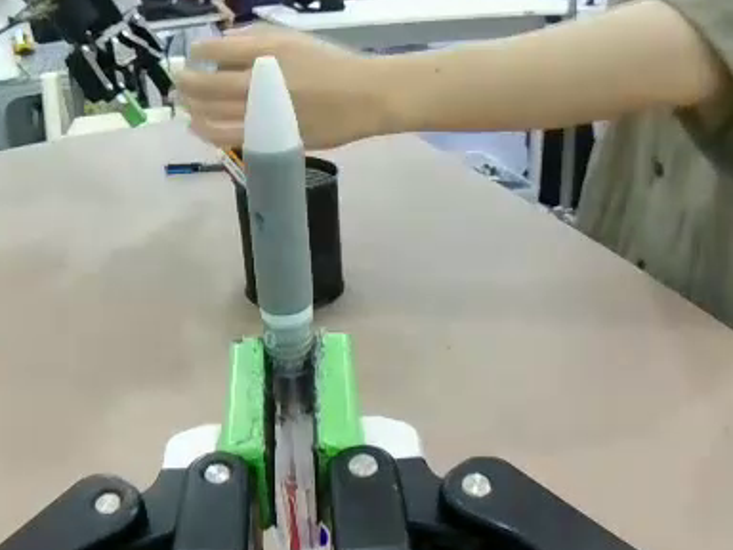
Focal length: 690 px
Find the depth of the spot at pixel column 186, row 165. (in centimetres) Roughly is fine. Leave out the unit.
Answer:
81
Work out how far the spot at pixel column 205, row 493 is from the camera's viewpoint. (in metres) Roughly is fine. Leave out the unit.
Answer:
0.10
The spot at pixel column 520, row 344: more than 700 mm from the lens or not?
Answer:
No.
